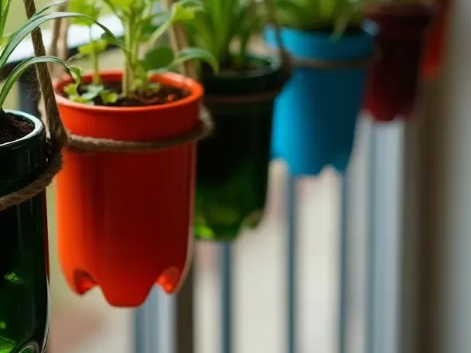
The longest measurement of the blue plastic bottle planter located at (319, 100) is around 13 centimeters.
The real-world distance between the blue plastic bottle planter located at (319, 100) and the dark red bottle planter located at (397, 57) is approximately 22 centimeters.
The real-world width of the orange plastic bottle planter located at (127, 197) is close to 10 centimeters.
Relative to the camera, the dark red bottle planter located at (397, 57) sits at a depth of 151 centimeters.
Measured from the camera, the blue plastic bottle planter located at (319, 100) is 133 centimeters away.
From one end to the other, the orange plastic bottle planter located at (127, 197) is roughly 17 centimeters.
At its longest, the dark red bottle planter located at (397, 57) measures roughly 13 centimeters.
